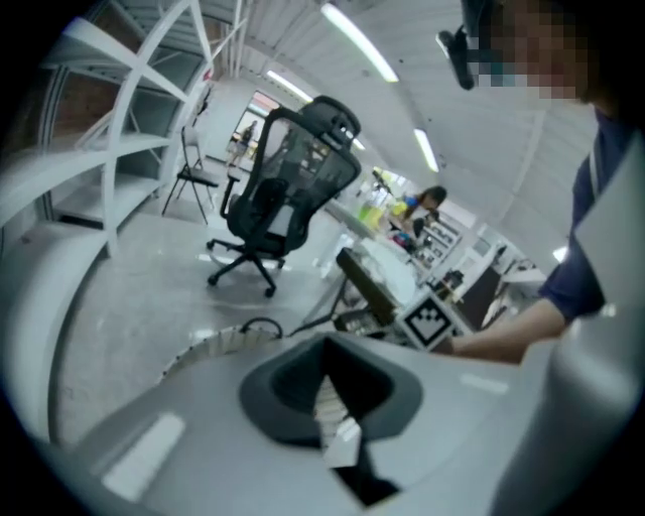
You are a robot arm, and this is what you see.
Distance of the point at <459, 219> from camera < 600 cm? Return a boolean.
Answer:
true
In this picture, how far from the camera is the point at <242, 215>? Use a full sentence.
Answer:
From the lens, the point at <242, 215> is about 68.4 cm away.
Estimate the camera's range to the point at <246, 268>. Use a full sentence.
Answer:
The point at <246, 268> sits 108.5 cm from the camera.
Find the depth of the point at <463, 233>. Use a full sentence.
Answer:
The camera depth at the point at <463, 233> is 288.6 cm.
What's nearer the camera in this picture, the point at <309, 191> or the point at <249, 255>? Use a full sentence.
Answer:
In the depth comparison of the point at <309, 191> and the point at <249, 255>, the closer one is the point at <309, 191>.
